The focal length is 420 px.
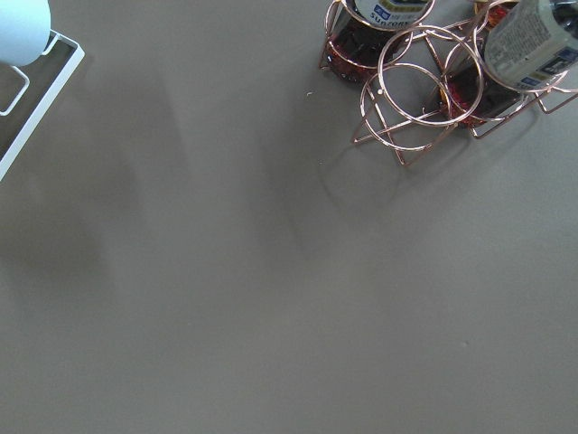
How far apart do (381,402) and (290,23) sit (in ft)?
1.306

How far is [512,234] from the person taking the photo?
1.417 ft

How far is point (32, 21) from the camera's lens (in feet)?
1.079

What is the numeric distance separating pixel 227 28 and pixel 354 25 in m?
0.151

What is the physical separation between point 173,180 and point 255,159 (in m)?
0.083

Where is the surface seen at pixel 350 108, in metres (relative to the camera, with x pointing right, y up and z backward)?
(0.065, 0.117, -0.443)

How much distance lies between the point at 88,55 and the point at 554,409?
1.911 ft

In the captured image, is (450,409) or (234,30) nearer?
(450,409)

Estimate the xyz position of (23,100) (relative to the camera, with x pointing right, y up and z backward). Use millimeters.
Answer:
(-263, 117, -412)

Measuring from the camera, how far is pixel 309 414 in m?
0.384

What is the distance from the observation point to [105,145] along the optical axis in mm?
416

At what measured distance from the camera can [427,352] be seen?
0.403m

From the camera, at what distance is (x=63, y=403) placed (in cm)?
37.0

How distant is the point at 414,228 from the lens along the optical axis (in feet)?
1.394

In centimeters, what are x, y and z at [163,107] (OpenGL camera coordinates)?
(-12.8, 11.4, -42.8)

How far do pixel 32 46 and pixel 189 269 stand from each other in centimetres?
22.8

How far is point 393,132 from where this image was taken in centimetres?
44.2

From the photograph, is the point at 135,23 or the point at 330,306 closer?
the point at 330,306

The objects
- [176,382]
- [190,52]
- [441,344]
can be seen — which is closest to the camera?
[176,382]

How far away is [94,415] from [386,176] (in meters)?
0.354

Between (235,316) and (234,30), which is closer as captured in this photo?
(235,316)

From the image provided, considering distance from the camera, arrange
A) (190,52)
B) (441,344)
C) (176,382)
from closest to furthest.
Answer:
1. (176,382)
2. (441,344)
3. (190,52)

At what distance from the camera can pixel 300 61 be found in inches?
17.65
